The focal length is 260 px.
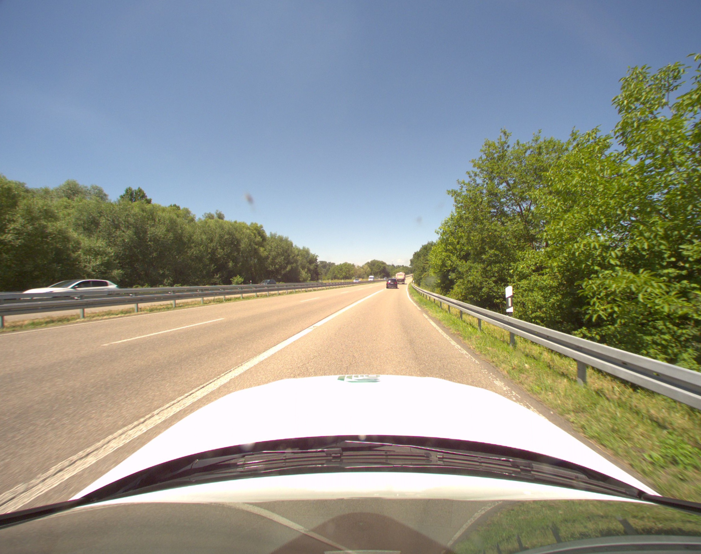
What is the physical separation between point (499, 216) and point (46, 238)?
3252cm

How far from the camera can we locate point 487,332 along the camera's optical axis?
261 inches

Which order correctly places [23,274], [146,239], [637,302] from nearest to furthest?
[637,302] → [23,274] → [146,239]

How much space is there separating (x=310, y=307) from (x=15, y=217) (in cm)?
2308

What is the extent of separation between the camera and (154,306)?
530 inches

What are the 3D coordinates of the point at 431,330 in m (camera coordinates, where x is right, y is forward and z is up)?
(2.27, 7.82, -1.61)

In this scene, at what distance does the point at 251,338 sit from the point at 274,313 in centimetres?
492

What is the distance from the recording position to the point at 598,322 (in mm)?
5246

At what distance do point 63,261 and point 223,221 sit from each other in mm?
31825

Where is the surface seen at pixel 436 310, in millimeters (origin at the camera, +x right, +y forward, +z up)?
(3514, 11322, -1510)

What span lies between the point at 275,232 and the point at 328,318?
6080cm

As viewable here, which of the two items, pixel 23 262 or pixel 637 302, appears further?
pixel 23 262

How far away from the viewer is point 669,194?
422cm

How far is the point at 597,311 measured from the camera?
4.37 m

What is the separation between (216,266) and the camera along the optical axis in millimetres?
44839

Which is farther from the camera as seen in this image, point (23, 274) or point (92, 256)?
point (92, 256)

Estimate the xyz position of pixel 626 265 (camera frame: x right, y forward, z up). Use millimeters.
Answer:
(5101, 4932, 190)

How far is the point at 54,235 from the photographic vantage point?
21.2 meters

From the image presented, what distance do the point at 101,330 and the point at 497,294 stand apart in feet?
44.2

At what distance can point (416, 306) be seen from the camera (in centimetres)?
1489

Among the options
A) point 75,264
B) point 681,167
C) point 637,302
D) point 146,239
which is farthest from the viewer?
point 146,239

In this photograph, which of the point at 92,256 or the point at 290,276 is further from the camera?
the point at 290,276

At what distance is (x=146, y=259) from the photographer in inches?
1218
